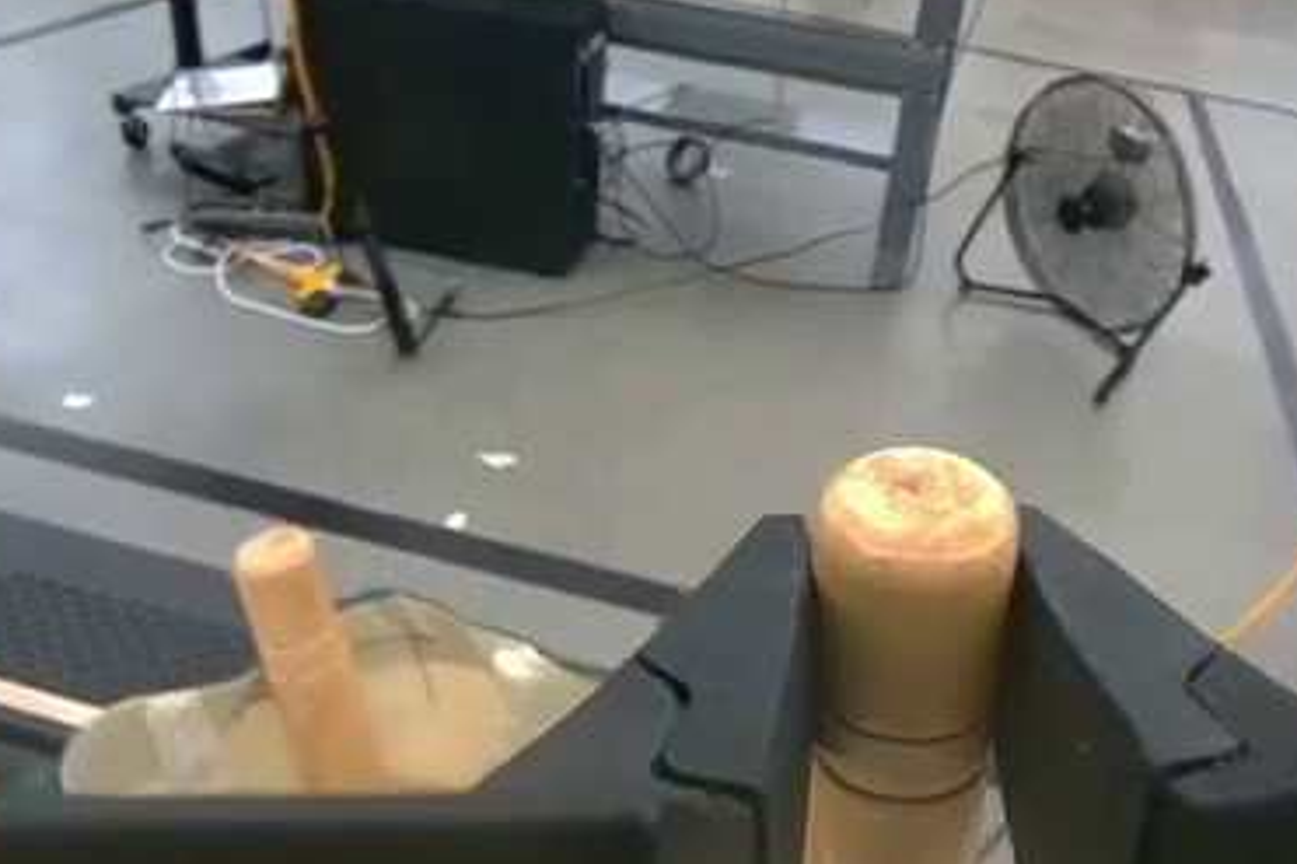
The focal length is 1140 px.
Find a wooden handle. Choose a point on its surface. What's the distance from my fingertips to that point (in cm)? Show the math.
Where the fingertips would meet: pixel (891, 561), depth ≈ 10.9 cm
Wooden handle: pixel (305, 652), depth ≈ 23.0 cm
Forward = object depth − fingertip depth = 23.0 − 10.9 = 12.1 cm
Right of the fingertips ≈ -10.8 cm
Down from the fingertips ≈ 3.9 cm
Total distance = √(forward² + right² + down²) = √(12.1² + (-10.8)² + 3.9²) = 16.7 cm
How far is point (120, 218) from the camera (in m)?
2.50
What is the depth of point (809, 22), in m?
2.43
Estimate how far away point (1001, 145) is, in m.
3.54
